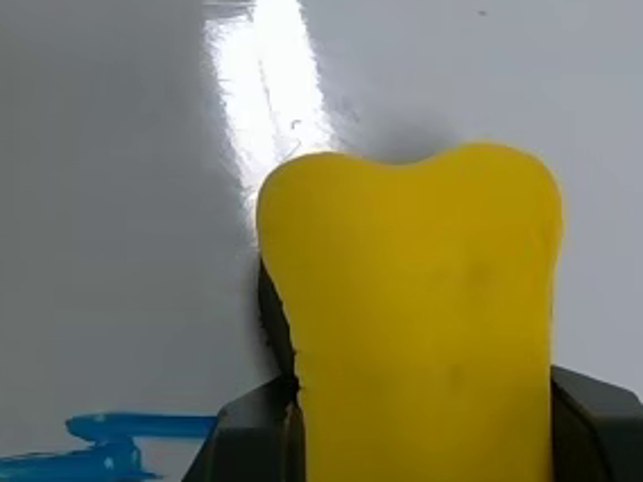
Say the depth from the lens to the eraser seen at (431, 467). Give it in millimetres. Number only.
81
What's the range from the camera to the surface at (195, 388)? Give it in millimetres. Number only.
105
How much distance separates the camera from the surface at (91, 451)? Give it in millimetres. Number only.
102
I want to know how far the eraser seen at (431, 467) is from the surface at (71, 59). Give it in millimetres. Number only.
65
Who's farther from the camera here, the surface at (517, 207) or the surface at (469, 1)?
surface at (469, 1)
